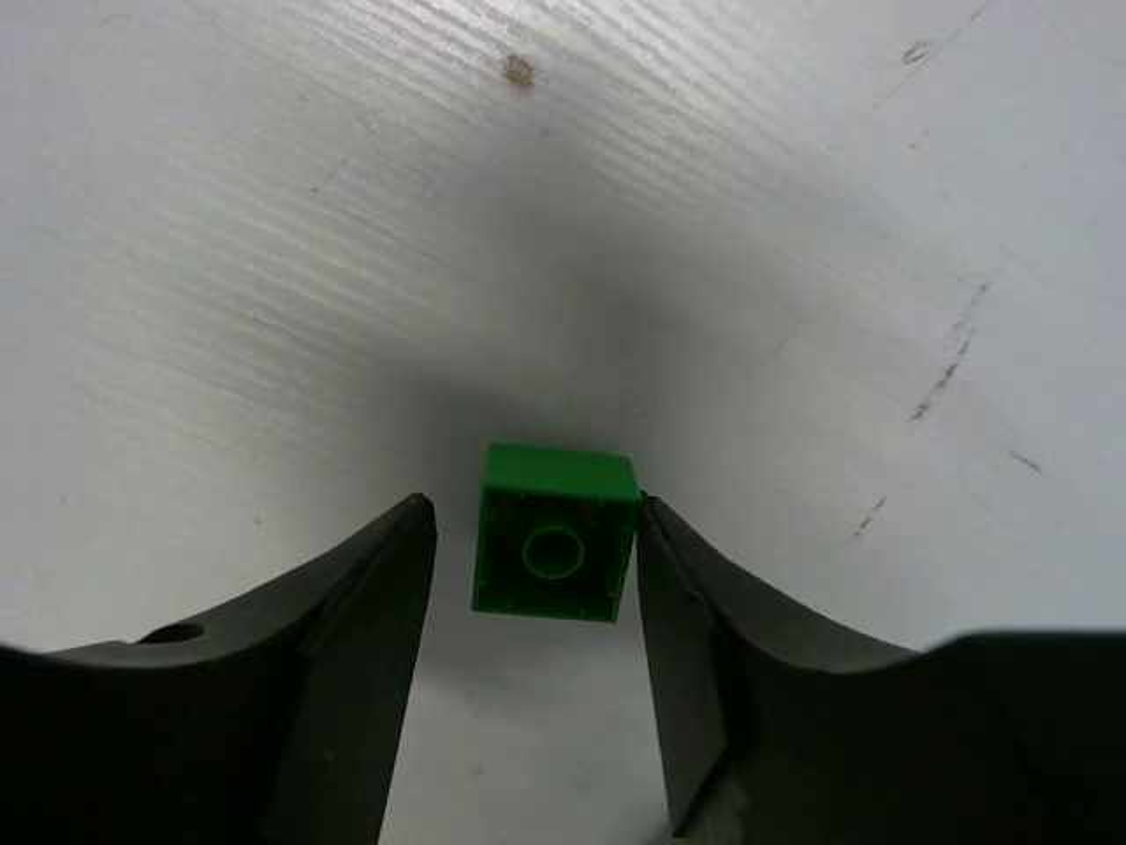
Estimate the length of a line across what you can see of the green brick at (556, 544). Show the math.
Physical size ≈ 3.5 cm
Endpoints: (550, 616), (566, 452)
Size in the image = √((566 - 550)² + (616 - 452)²) = 165 px
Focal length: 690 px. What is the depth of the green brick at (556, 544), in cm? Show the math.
Distance = focal length × physical size / size in the image = 690 × 3.5 / 165 = 14.6 cm
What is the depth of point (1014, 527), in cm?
17.1
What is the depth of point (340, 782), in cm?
8.7
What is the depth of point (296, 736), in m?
0.07
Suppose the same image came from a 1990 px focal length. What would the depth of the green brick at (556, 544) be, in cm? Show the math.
Distance = focal length × physical size / size in the image = 1990 × 3.5 / 165 = 42.2 cm
